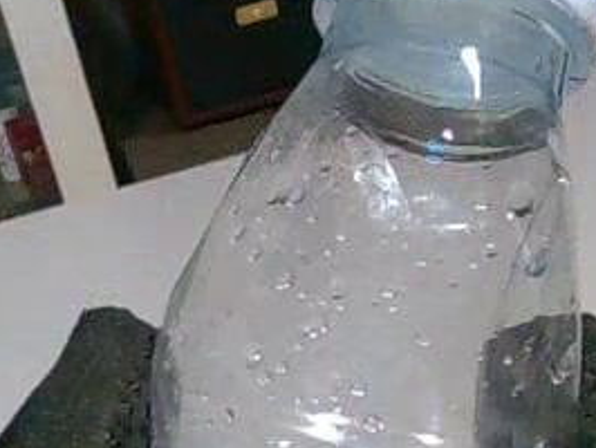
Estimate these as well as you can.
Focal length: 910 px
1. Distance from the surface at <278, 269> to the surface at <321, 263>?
0.4 cm.
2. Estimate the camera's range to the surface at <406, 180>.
8.0 cm.
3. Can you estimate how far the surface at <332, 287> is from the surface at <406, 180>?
1.2 cm.
